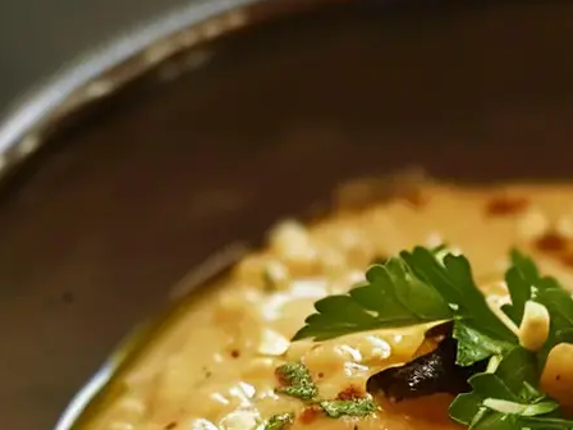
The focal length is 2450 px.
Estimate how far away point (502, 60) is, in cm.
32.8
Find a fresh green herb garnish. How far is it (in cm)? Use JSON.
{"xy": [408, 298], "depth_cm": 26.3}
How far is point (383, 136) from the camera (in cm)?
32.9
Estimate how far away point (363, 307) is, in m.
0.26
